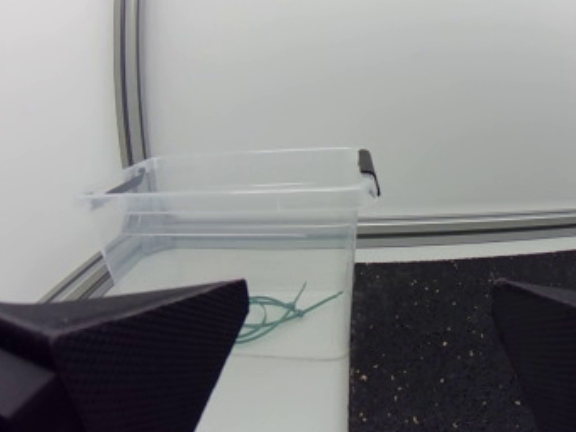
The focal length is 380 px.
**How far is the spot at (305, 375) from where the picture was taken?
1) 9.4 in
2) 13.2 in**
2) 13.2 in

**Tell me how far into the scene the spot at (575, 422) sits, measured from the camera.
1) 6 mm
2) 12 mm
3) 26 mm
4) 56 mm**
4) 56 mm

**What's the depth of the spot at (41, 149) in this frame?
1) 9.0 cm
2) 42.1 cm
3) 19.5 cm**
2) 42.1 cm

